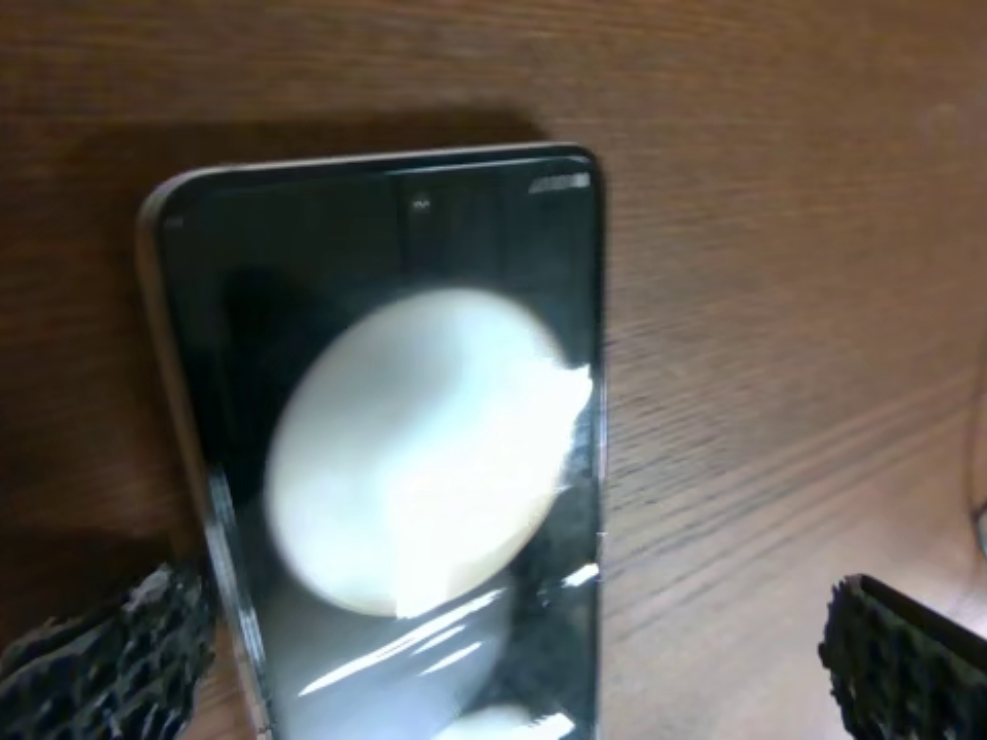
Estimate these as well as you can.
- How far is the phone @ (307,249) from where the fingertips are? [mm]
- 58 millimetres away.
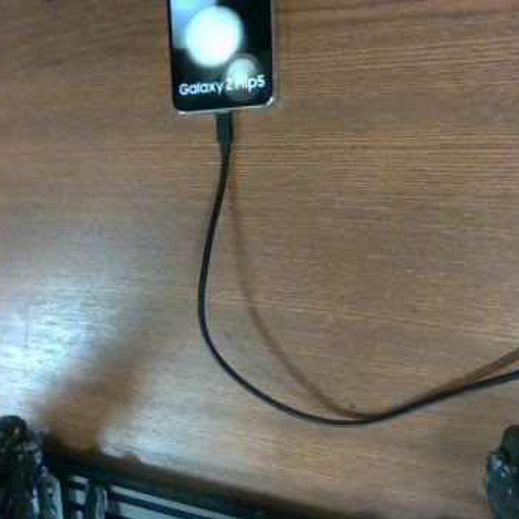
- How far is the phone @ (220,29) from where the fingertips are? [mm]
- 272 millimetres away.
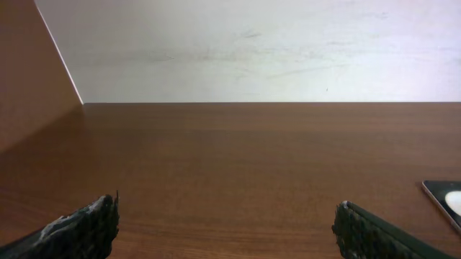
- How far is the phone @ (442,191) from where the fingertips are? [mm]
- 365 millimetres away.
